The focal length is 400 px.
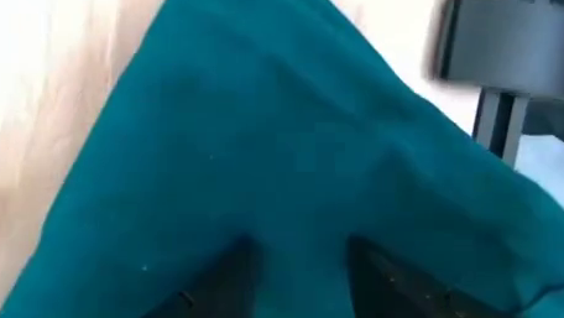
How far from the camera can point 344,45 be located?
0.091 metres

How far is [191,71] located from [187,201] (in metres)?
0.028

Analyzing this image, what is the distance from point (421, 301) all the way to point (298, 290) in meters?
0.042

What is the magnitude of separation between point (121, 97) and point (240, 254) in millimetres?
43

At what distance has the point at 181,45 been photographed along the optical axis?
82mm

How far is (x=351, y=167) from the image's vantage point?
0.098 metres

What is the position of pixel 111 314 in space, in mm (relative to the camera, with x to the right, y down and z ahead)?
(-41, 37, 91)

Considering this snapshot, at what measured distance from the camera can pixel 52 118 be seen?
78 mm

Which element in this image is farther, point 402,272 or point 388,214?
point 388,214

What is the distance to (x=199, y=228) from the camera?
0.304 ft

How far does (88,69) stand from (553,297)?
14.2 cm

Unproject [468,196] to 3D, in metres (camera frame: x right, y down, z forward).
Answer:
(0.048, 0.010, 0.106)

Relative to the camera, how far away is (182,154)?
0.086 meters

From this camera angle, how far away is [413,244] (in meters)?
0.109

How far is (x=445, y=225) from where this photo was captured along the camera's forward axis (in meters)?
0.109

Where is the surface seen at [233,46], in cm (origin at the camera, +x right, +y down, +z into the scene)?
(-1.0, -2.4, 8.5)

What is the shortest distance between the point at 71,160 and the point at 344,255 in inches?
2.74

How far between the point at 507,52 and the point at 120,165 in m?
0.094

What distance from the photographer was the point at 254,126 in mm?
90

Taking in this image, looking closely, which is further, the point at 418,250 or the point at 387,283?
the point at 418,250
